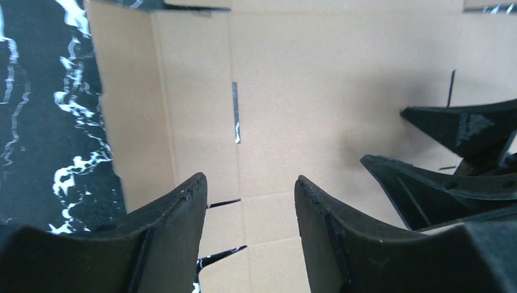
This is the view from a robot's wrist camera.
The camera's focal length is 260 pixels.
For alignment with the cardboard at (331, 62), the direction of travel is right.
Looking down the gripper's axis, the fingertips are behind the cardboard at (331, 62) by 15.2 cm.
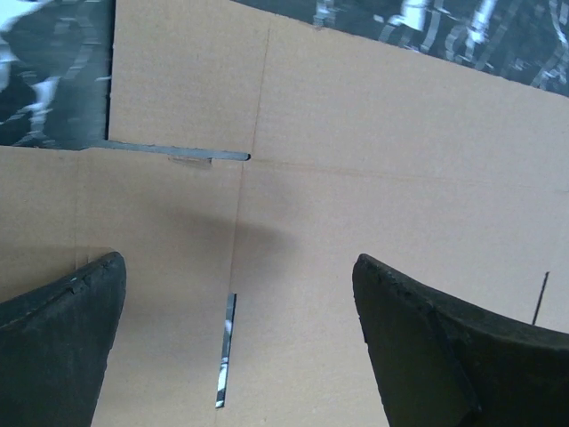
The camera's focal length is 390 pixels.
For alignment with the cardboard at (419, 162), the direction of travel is right.
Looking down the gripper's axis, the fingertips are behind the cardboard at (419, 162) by 7.3 cm.
